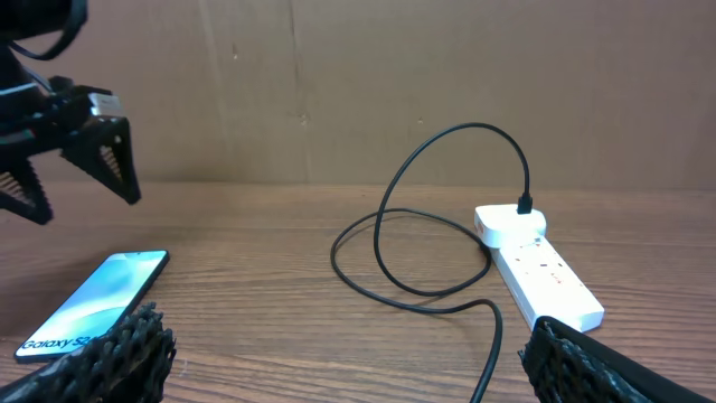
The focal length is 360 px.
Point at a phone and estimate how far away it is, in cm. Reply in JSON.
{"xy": [107, 296], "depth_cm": 37.9}
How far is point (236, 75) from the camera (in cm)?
58.7
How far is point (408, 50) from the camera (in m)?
0.535
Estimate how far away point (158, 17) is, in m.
0.565
